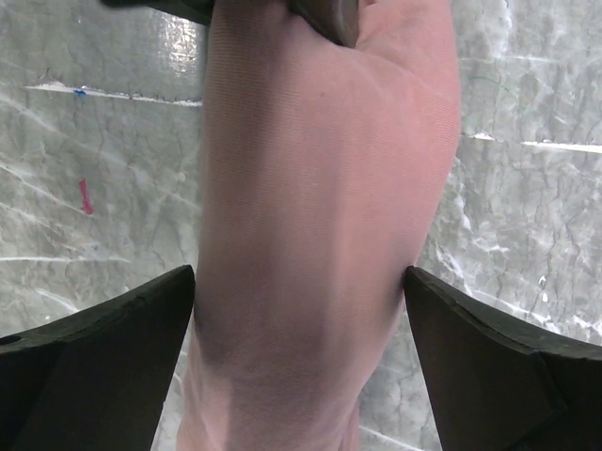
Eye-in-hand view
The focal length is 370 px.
Could you work out how far sideways the hand has to go to line up with the pink fabric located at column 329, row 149? Reply in plain English. -> Approximately 0.5 inches to the right.
